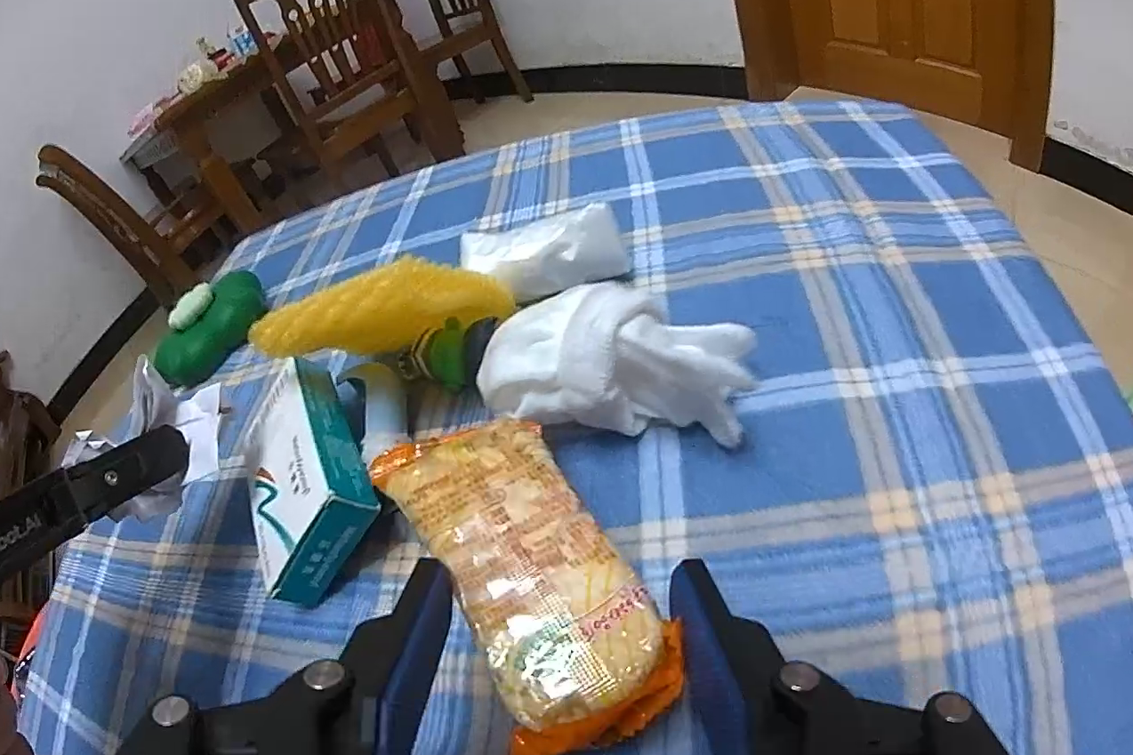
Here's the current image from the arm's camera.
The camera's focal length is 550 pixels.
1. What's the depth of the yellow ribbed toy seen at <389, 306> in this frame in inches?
6.9 inches
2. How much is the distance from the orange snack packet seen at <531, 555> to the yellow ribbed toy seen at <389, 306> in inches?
4.2 inches
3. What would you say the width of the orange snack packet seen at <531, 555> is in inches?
1.4 inches
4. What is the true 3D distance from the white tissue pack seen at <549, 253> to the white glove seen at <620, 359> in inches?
3.2 inches
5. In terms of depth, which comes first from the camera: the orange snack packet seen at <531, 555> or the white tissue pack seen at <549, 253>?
The orange snack packet
